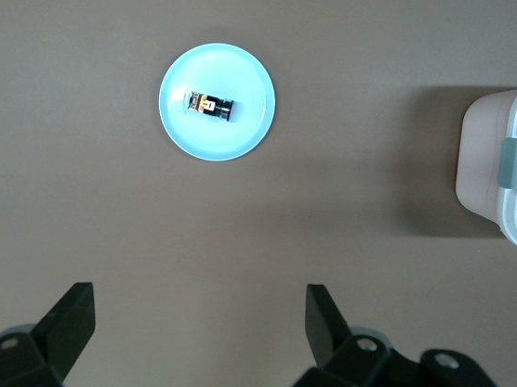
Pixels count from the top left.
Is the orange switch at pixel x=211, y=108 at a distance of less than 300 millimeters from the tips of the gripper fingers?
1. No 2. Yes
1.
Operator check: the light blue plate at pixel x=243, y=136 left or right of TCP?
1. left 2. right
2.
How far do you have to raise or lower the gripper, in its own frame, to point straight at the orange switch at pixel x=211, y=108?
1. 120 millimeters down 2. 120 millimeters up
2.
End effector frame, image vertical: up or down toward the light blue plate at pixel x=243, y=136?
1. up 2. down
1.
